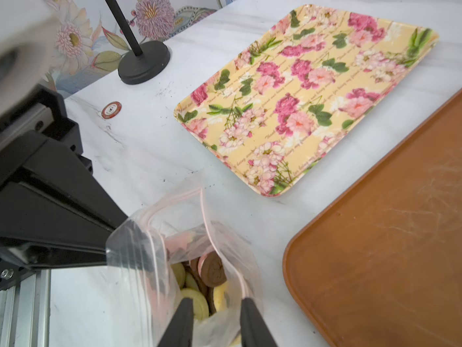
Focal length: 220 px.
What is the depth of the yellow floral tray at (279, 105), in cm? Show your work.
Actual span ≈ 29.0 cm
Edges: (220, 159), (370, 16)
Span in the image = √((370 − 220)² + (159 − 16)²) = 207 px
Distance = focal length × actual span / span in the image = 220 × 29.0 / 207 = 30.8 cm
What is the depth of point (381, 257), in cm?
18.4
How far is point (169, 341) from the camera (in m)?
0.07
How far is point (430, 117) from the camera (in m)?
0.22
